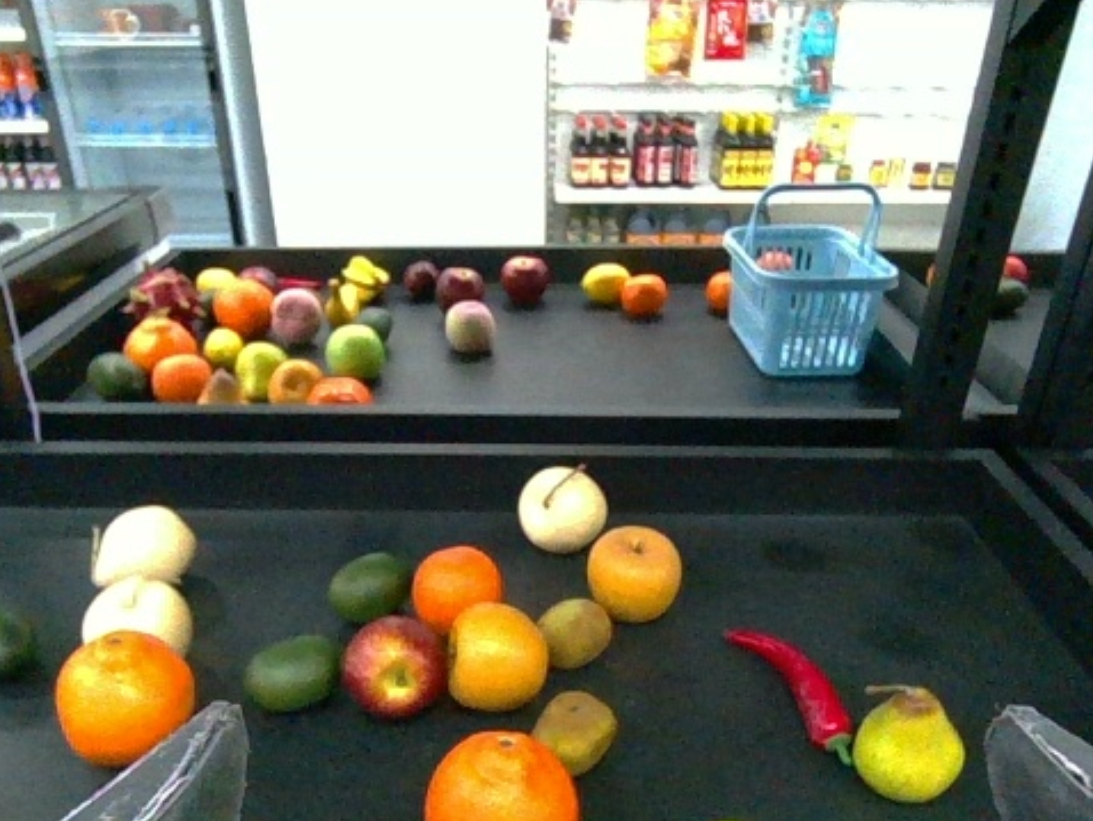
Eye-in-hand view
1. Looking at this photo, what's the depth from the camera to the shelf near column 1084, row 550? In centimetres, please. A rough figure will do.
83cm
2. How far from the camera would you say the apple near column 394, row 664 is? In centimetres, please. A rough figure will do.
72cm
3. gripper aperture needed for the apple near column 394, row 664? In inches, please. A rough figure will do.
3in
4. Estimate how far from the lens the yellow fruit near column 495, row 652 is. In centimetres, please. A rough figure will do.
72cm
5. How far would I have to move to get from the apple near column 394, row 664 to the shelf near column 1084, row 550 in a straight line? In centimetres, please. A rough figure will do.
63cm
